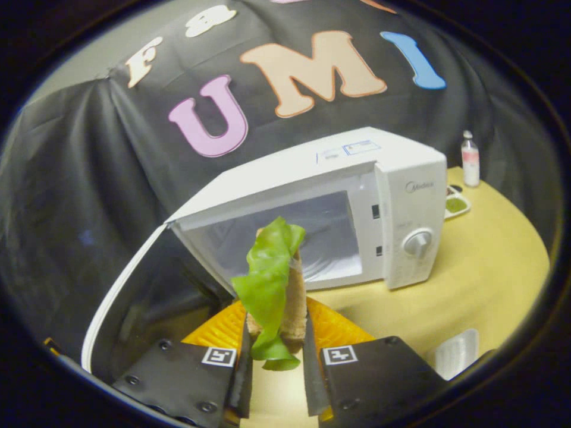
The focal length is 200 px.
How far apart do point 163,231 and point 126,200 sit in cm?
63.2

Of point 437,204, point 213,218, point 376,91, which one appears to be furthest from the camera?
point 376,91

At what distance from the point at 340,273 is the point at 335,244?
0.082 m

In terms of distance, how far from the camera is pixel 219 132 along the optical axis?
1.801ft

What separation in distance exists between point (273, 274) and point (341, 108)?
542 millimetres

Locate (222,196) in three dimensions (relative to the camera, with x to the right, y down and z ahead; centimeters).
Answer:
(-9.6, -3.1, 27.6)

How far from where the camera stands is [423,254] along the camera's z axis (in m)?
0.215

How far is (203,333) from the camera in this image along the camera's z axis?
79mm

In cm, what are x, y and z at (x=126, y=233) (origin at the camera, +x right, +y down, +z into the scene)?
(-72.1, 10.0, 63.3)

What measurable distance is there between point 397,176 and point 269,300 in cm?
16.9

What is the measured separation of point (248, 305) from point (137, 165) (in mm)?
904

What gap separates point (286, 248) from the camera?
5.24 inches

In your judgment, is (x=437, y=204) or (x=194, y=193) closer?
(x=437, y=204)

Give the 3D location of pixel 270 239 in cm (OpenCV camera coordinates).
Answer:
(-1.1, 2.1, 14.0)

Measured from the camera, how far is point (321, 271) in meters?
0.329

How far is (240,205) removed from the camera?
0.239 meters

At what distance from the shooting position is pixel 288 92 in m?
0.443

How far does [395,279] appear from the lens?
0.256 meters

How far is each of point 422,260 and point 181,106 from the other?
80.9 cm

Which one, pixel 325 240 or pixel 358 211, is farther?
pixel 325 240

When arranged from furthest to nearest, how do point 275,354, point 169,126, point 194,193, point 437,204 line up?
point 194,193, point 169,126, point 437,204, point 275,354

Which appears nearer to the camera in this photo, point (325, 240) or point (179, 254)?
point (179, 254)

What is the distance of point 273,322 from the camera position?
9.0cm
